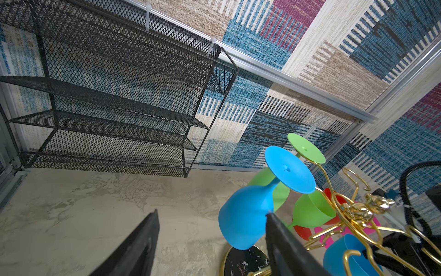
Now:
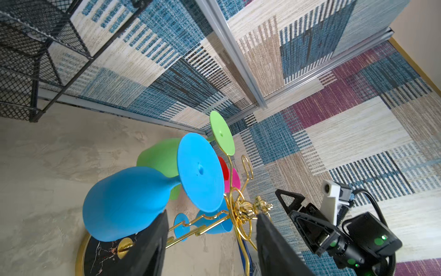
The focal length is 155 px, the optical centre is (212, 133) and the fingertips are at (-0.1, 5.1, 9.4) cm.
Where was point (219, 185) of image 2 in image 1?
[309, 179]
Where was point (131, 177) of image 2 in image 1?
[242, 194]
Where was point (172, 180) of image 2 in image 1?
[270, 185]
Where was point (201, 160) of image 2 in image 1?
[285, 162]
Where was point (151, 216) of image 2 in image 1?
[263, 217]
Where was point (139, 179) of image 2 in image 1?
[247, 193]
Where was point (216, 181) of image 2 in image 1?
[303, 175]
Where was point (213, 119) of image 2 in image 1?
[292, 138]
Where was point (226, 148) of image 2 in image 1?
[313, 158]
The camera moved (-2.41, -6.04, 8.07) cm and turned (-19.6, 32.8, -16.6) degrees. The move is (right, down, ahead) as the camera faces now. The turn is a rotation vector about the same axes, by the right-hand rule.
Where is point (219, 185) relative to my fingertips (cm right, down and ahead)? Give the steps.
Same point in image 1: (309, 179)
Lens distortion: small
Corrected for the turn = (309, 179) rotated by (19.6, -32.8, 16.6) degrees = (202, 131)
Disparity in y = 131 - 185 = -54 px
Pixels from centre = 131 - 133 = -2 px
Depth = (focal length * move down - pixels from centre * move ahead) / disparity = (155 * (-6.04) - (-2) * 8.07) / (-54) = (-936.2 - (-16.14)) / (-54) = -920.06 / (-54) = 17.0 cm
Right of the camera ≈ 0.8 cm
Down from the camera ≈ 5.3 cm
Offset = (right, down, depth) - fingertips = (0.8, 5.3, 17.0) - (-0.1, 5.1, 9.4) = (0.9, 0.2, 7.6) cm
Is that point where the fingertips would close? no
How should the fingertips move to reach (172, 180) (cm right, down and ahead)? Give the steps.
Same point in image 1: (270, 185)
Lens distortion: small
Corrected for the turn = (270, 185) rotated by (19.6, -32.8, 16.6) degrees = (170, 129)
Disparity in y = 129 - 180 = -51 px
Pixels from centre = 129 - 133 = -4 px
Depth = (focal length * move down - pixels from centre * move ahead) / disparity = (155 * (-6.04) - (-4) * 8.07) / (-51) = (-936.2 - (-32.28)) / (-51) = -903.92 / (-51) = 17.7 cm
Right of the camera ≈ -4.5 cm
Down from the camera ≈ 5.0 cm
Offset = (right, down, depth) - fingertips = (-4.5, 5.0, 17.7) - (-0.1, 5.1, 9.4) = (-4.4, -0.1, 8.3) cm
Is that point where the fingertips would close? no
